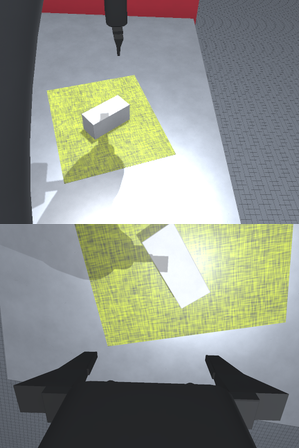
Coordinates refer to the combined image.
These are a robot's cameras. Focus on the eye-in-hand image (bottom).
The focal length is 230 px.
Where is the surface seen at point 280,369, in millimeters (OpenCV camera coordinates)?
(248, 63, 436)

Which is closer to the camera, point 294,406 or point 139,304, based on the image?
point 139,304

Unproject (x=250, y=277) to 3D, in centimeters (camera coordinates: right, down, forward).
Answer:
(16.1, -9.3, 36.7)

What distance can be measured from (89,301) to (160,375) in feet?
0.632

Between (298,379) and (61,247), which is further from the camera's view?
(298,379)

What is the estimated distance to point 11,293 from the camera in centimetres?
39.5

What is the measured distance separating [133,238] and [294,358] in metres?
0.356

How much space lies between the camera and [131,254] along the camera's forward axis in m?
0.360

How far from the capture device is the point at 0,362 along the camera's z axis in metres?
1.217

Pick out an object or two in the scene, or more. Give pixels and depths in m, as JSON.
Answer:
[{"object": "box", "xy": [176, 265], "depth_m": 0.315}]

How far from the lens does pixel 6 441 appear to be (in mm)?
1468

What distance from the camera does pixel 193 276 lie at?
1.049 ft

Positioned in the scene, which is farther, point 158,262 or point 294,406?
point 294,406

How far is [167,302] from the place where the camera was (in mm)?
390

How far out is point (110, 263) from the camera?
0.367 meters

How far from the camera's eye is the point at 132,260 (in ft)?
1.193

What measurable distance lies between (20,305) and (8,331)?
0.061 m

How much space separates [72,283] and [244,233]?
279 millimetres
